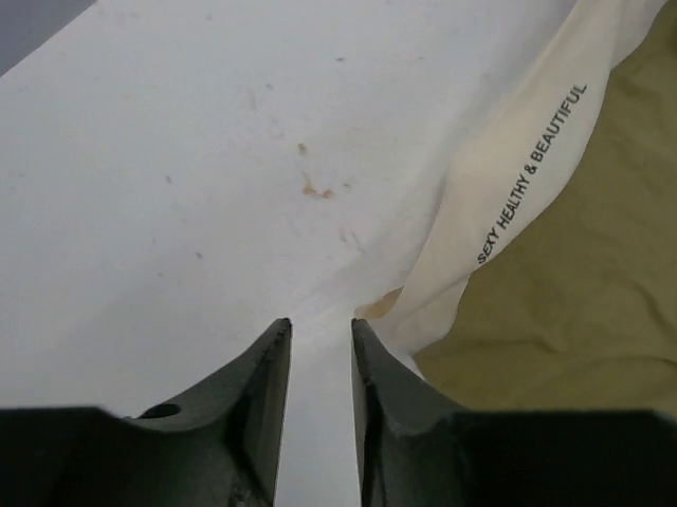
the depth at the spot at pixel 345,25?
29.4 cm.
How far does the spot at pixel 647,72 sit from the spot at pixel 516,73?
8.1 cm.
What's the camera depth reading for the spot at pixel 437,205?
27.7 cm.
